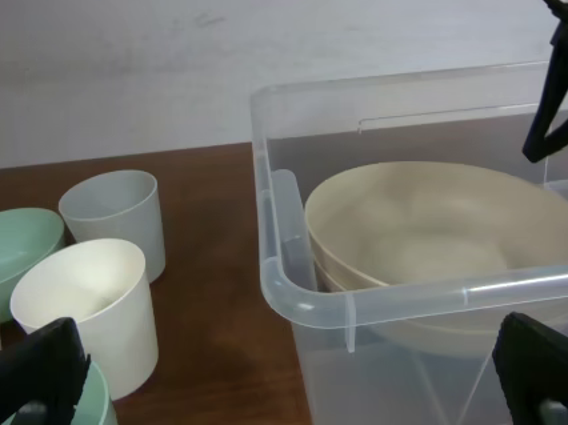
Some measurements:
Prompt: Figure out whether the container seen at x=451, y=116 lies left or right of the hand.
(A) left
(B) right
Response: (B) right

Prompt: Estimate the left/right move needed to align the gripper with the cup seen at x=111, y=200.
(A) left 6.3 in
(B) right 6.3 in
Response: (A) left 6.3 in

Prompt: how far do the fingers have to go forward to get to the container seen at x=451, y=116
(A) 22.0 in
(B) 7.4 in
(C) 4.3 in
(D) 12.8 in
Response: (D) 12.8 in

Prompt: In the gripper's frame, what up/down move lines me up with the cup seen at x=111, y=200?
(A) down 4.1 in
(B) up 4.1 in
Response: (A) down 4.1 in

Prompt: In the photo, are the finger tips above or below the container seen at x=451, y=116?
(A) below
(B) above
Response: (A) below

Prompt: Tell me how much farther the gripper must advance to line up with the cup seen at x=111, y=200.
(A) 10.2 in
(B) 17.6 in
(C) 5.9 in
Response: (A) 10.2 in

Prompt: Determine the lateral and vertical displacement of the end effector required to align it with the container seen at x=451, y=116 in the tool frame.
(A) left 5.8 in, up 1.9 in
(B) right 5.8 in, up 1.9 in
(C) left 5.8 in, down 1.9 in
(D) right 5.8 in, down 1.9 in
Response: (D) right 5.8 in, down 1.9 in

